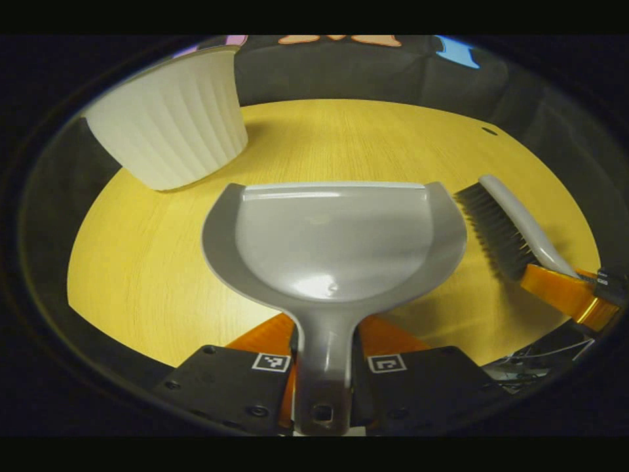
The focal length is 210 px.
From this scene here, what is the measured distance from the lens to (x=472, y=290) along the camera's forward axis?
0.125m

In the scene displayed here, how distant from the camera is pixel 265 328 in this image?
0.103 metres

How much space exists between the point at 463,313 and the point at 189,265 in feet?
0.766

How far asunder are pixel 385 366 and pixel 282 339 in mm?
53

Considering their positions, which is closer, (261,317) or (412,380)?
(412,380)

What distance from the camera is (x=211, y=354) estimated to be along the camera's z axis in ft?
0.225

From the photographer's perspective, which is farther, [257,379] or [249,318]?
[249,318]

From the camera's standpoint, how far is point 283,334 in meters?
0.098

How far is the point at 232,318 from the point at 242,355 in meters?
0.071

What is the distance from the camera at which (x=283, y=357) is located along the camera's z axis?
73 millimetres

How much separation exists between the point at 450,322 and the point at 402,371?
0.295ft

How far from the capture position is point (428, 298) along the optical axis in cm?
12.9

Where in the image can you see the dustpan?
(331,239)

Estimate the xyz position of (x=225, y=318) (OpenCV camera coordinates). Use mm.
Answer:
(-69, 70, 135)

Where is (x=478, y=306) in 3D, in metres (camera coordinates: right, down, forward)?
(0.129, 0.064, 0.117)

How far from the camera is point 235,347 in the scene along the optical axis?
3.28 inches

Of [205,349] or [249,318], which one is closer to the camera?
[205,349]

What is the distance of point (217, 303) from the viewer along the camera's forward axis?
0.142 metres
